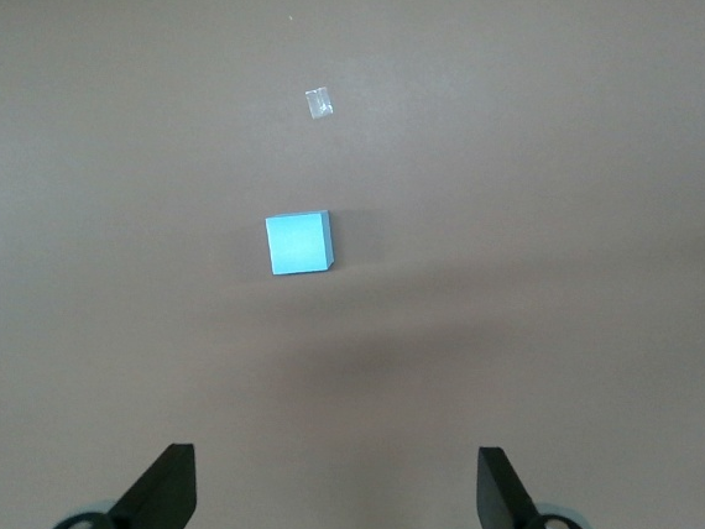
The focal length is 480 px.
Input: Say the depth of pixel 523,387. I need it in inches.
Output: 22.9 in
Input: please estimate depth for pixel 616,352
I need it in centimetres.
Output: 56.9 cm
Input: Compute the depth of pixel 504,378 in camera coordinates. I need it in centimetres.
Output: 58.2 cm
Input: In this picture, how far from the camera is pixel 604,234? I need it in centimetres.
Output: 54.6 cm
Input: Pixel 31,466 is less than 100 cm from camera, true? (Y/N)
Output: Y
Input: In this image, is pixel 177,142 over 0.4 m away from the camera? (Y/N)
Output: Y
